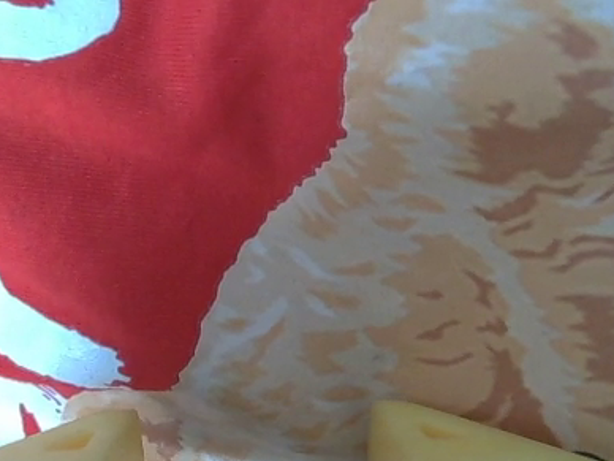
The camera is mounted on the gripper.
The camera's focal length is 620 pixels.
fingertips to the red fabric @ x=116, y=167, forward component along the gripper's axis only in millimetres?
=> around 11 millimetres
Please estimate how far the cloth @ x=239, y=156 lies ahead of the gripper tips along its pointing axis. Measure in millimetres.
=> around 11 millimetres
Left or right of the gripper: the red fabric?
=> left
how much to nudge the hand left or right for the cloth @ x=239, y=156
Measure in millimetres.
=> 2 millimetres to the left
